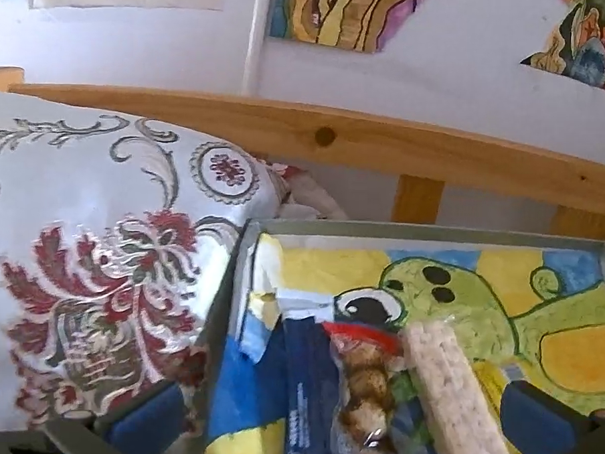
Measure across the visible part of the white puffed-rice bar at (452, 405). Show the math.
Real span: about 4.0 cm
Edge pixels: (424, 415), (485, 395)
Span in the image = sqrt((485 - 424)^2 + (415 - 395)^2) = 64 px
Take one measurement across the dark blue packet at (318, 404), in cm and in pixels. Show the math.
Real span: about 3.0 cm
Edge pixels: (287, 406), (336, 404)
Span in the image = sqrt((336 - 287)^2 + (406 - 404)^2) = 49 px
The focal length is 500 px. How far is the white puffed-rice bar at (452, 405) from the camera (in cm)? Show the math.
Distance = focal length * real span / span in the image = 500 * 4.0 / 64 = 31.2 cm
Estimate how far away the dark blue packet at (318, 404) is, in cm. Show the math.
Distance = focal length * real span / span in the image = 500 * 3.0 / 49 = 30.6 cm
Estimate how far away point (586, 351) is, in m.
0.37
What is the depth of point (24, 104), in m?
0.34
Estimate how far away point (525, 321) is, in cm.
39.4
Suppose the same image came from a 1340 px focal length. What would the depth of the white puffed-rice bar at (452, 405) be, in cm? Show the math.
Distance = focal length * real span / span in the image = 1340 * 4.0 / 64 = 83.8 cm
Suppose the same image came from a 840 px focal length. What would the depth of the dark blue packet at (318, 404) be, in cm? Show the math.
Distance = focal length * real span / span in the image = 840 * 3.0 / 49 = 51.4 cm
